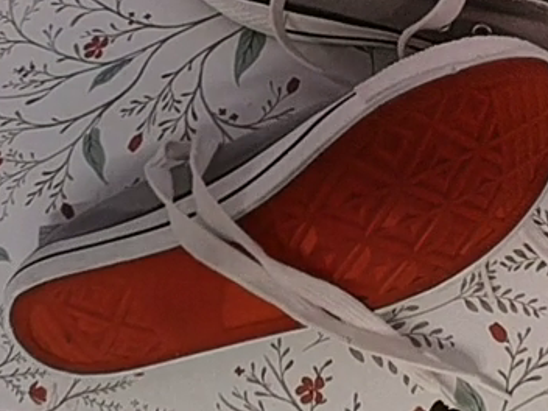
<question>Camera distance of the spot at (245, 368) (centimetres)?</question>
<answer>Somewhere near 22.8cm.</answer>
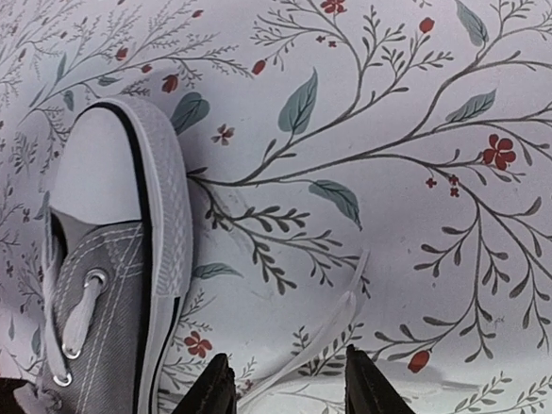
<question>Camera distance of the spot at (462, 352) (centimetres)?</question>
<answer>Somewhere near 10.9cm.</answer>
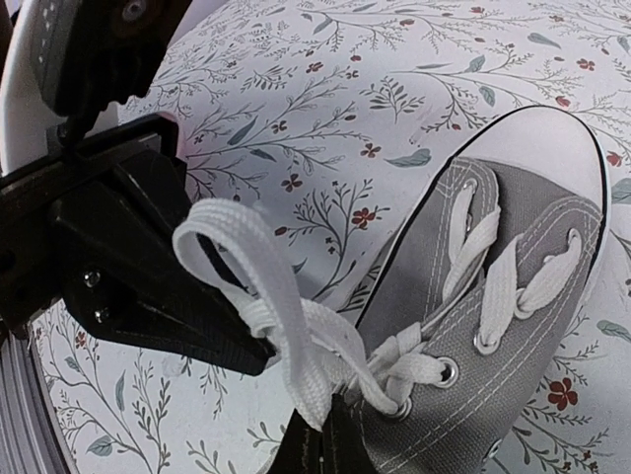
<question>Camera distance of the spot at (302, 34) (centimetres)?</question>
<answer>Somewhere near 33.0cm.</answer>
